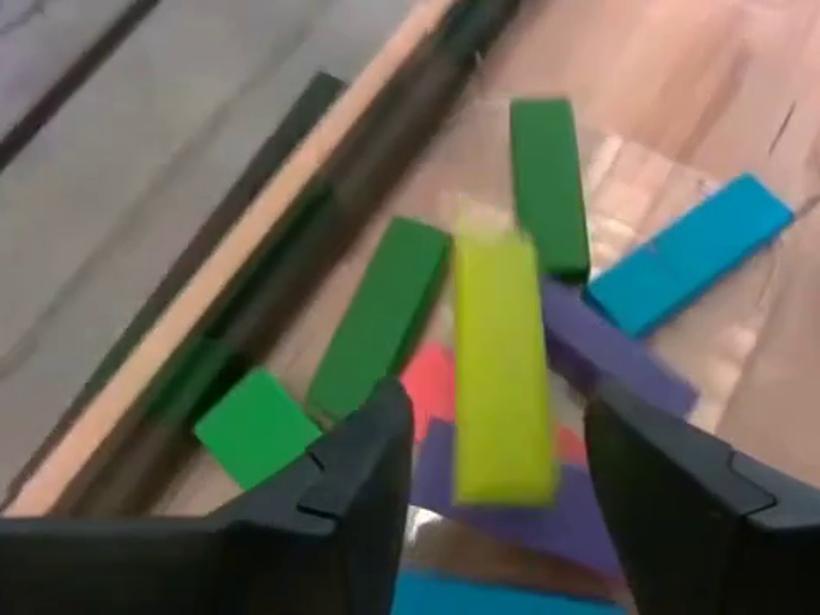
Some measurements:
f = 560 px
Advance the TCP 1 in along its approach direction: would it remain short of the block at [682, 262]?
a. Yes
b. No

a

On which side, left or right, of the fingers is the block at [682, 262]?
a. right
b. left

a

